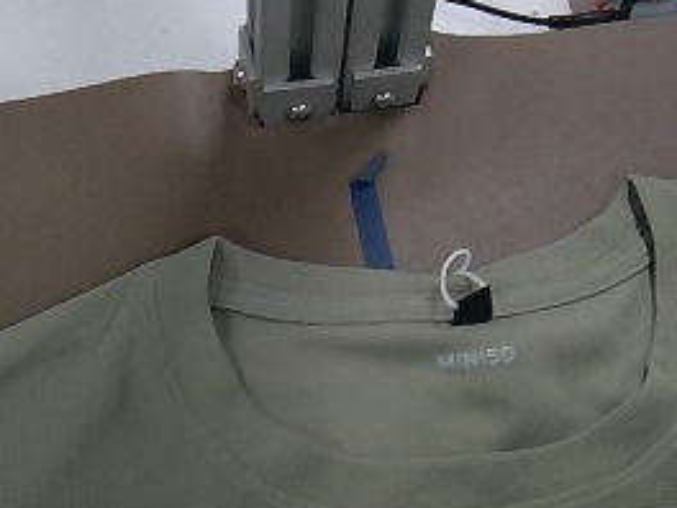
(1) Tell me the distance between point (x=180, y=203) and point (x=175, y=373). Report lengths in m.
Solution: About 0.068 m, straight-line.
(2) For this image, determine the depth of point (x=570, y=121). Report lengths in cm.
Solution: The depth is 46.3 cm.
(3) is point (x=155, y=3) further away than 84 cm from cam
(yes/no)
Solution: no
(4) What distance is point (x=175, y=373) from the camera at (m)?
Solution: It's about 0.396 m away.
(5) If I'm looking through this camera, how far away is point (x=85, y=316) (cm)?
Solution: 40.5 cm.
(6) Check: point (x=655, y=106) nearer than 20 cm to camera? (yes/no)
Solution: no
